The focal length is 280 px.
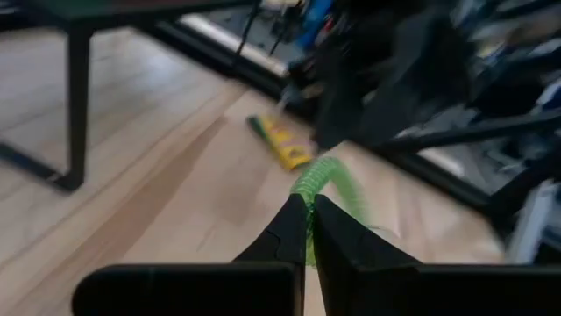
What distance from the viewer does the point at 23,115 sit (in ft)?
0.82

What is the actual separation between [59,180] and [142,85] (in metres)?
0.18

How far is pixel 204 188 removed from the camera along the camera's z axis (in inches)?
10.89

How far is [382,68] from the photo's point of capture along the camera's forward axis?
19.5 cm

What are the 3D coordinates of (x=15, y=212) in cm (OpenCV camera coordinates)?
(-18.1, 3.5, 19.0)

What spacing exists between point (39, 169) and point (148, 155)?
0.272ft

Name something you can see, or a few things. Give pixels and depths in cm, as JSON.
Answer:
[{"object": "yellow pack", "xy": [280, 140], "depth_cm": 37.5}]

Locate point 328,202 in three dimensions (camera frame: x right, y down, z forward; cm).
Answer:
(1.6, 1.4, 9.7)

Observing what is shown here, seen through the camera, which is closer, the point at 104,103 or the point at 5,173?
the point at 5,173

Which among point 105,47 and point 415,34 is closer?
point 415,34

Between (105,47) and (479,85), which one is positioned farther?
(105,47)

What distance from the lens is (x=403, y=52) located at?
0.15 m

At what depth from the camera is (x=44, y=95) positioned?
0.28m

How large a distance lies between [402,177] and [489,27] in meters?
0.35

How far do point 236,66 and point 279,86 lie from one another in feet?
0.26

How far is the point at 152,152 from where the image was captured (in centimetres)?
28.3

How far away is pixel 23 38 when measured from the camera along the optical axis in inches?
12.82

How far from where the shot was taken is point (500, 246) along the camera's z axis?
0.45 metres
